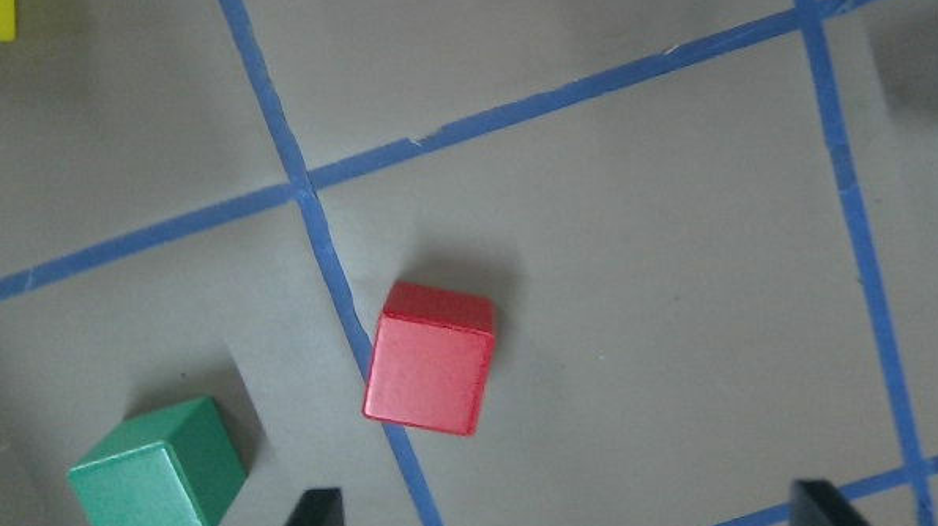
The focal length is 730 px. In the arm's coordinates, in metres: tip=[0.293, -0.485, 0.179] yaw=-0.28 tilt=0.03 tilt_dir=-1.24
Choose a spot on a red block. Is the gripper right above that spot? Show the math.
Red block: pixel (435, 333)
Going straight down, the gripper lands at: (526, 299)
Gap right in the image ≈ -0.039 m
Gap up in the image ≈ -0.002 m
Image right, in the arm's axes = (cos(yaw), sin(yaw)) = (cos(-0.28), sin(-0.28)) = (0.961, -0.276)
Image up, in the arm's axes = (-sin(yaw), cos(yaw)) = (0.276, 0.961)
Move = gap right × image right + gap up × image up = -0.039 × (0.961, -0.276) + (-0.002) × (0.276, 0.961) = (-0.038, 0.009) m
New position = tip + move = (0.293, -0.485) + (-0.038, 0.009) = (0.255, -0.476) m
Distance to move = √((-0.038)² + 0.009²) = 0.039 m
Lined up (within 0.02 m)? 0.039 ≥ 0.02, so no
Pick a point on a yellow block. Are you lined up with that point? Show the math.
Yellow block: pixel (8, 29)
Going straight down, the gripper lands at: (526, 299)
Gap right in the image ≈ -0.222 m
Gap up in the image ≈ 0.131 m
Image right, in the arm's axes = (cos(yaw), sin(yaw)) = (cos(-0.28), sin(-0.28)) = (0.961, -0.276)
Image up, in the arm's axes = (-sin(yaw), cos(yaw)) = (0.276, 0.961)
Move = gap right × image right + gap up × image up = -0.222 × (0.961, -0.276) + 0.131 × (0.276, 0.961) = (-0.177, 0.187) m
New position = tip + move = (0.293, -0.485) + (-0.177, 0.187) = (0.116, -0.298) m
Distance to move = √((-0.177)² + 0.187²) = 0.257 m
Lined up (within 0.02 m)? 0.257 ≥ 0.02, so no
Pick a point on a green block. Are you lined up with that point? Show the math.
Green block: pixel (155, 485)
Going straight down, the gripper lands at: (526, 299)
Gap right in the image ≈ -0.162 m
Gap up in the image ≈ -0.065 m
Image right, in the arm's axes = (cos(yaw), sin(yaw)) = (cos(-0.28), sin(-0.28)) = (0.961, -0.276)
Image up, in the arm's axes = (-sin(yaw), cos(yaw)) = (0.276, 0.961)
Move = gap right × image right + gap up × image up = -0.162 × (0.961, -0.276) + (-0.065) × (0.276, 0.961) = (-0.174, -0.018) m
New position = tip + move = (0.293, -0.485) + (-0.174, -0.018) = (0.119, -0.503) m
Distance to move = √((-0.174)² + (-0.018)²) = 0.175 m
Lined up (within 0.02 m)? 0.175 ≥ 0.02, so no
